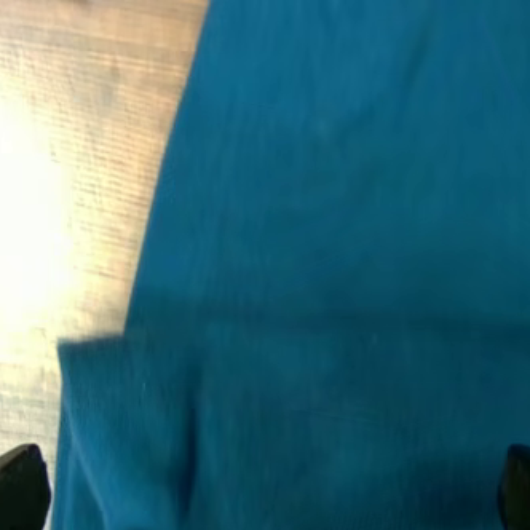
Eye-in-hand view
Check: the blue cloth near column 463, row 265 lies to the left of the end effector?

No.

would 170 mm of forward travel leave the gripper short of the blue cloth near column 463, row 265

No.

In the wrist cam view, is the blue cloth near column 463, row 265 up or down from where the gripper points, and by how much? Give it in millimeters.

Up: 5 mm.

